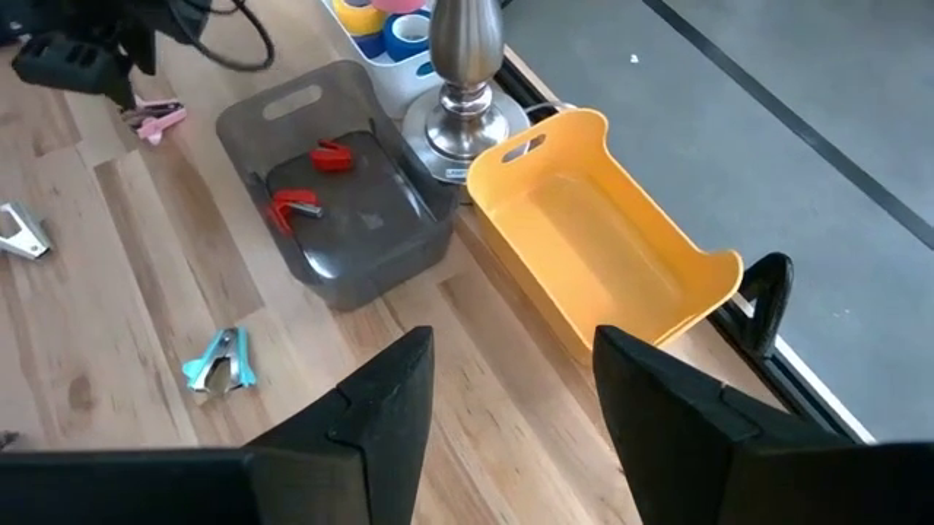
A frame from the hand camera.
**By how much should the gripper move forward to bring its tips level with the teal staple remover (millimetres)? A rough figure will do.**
241 millimetres

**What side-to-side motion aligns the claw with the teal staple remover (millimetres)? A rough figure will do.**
215 millimetres to the left

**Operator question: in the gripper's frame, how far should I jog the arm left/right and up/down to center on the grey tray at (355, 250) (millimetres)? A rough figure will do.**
124 millimetres to the left, then 87 millimetres down

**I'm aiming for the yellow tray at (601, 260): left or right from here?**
Right

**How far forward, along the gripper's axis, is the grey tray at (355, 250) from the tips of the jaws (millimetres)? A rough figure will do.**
317 millimetres

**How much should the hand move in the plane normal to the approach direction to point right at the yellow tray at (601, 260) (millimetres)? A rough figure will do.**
104 millimetres to the right, then 95 millimetres down

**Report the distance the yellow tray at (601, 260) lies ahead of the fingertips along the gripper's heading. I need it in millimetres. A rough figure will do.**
312 millimetres

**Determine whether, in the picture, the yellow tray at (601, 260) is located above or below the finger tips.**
Above

